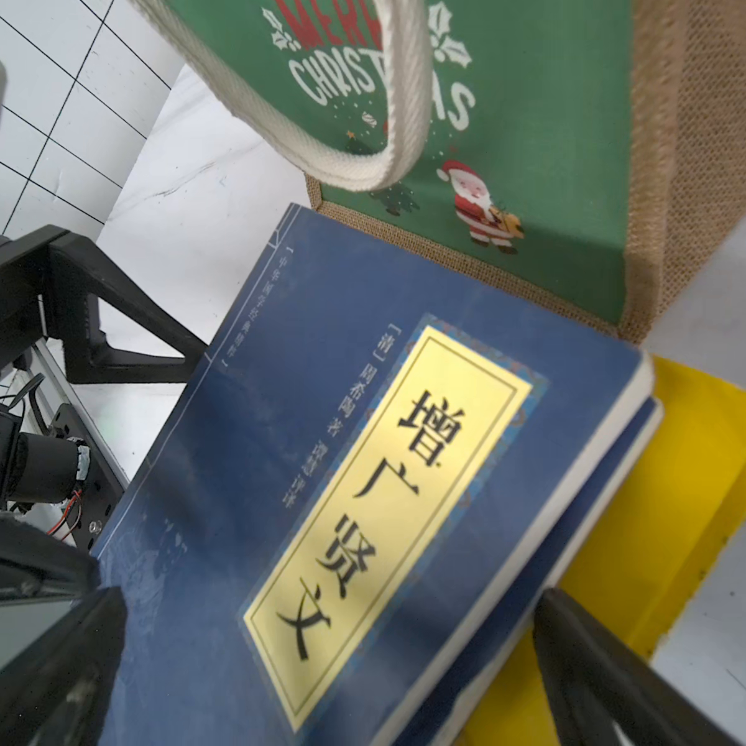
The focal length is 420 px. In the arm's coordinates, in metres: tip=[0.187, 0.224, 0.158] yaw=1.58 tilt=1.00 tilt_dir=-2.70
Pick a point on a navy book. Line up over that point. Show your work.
Navy book: at (400, 415)
Going straight down, the gripper lands at: (336, 609)
Error right in the picture ≈ 0.018 m
Error up in the picture ≈ 0.041 m
Picture right, in the arm's axes = (cos(yaw), sin(yaw)) = (cos(1.58), sin(1.58)) = (-0.009, 1.000)
Picture up, in the arm's axes = (-sin(yaw), cos(yaw)) = (-1.000, -0.009)
Move = error right · picture right + error up · picture up = 0.018 · (-0.009, 1.000) + 0.041 · (-1.000, -0.009) = (-0.041, 0.018) m
New position = tip + move = (0.187, 0.224) + (-0.041, 0.018) = (0.146, 0.242) m
Distance to move = √((-0.041)² + 0.018²) = 0.045 m
Lined up already (within 0.02 m)? 0.045 ≥ 0.02, so no
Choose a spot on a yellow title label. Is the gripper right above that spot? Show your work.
Yellow title label: at (446, 410)
Going straight down, the gripper lands at: (336, 609)
Error right in the picture ≈ 0.030 m
Error up in the picture ≈ 0.040 m
Picture right, in the arm's axes = (cos(yaw), sin(yaw)) = (cos(1.58), sin(1.58)) = (-0.009, 1.000)
Picture up, in the arm's axes = (-sin(yaw), cos(yaw)) = (-1.000, -0.009)
Move = error right · picture right + error up · picture up = 0.030 · (-0.009, 1.000) + 0.040 · (-1.000, -0.009) = (-0.040, 0.030) m
New position = tip + move = (0.187, 0.224) + (-0.040, 0.030) = (0.147, 0.254) m
Distance to move = √((-0.040)² + 0.030²) = 0.050 m
Lined up (within 0.02 m)? 0.050 ≥ 0.02, so no
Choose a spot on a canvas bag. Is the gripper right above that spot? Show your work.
Canvas bag: at (553, 143)
Going straight down, the gripper lands at: (336, 609)
Error right in the picture ≈ 0.065 m
Error up in the picture ≈ 0.127 m
Picture right, in the arm's axes = (cos(yaw), sin(yaw)) = (cos(1.58), sin(1.58)) = (-0.009, 1.000)
Picture up, in the arm's axes = (-sin(yaw), cos(yaw)) = (-1.000, -0.009)
Move = error right · picture right + error up · picture up = 0.065 · (-0.009, 1.000) + 0.127 · (-1.000, -0.009) = (-0.128, 0.064) m
New position = tip + move = (0.187, 0.224) + (-0.128, 0.064) = (0.059, 0.288) m
Distance to move = √((-0.128)² + 0.064²) = 0.143 m
Lined up (within 0.02 m)? 0.143 ≥ 0.02, so no
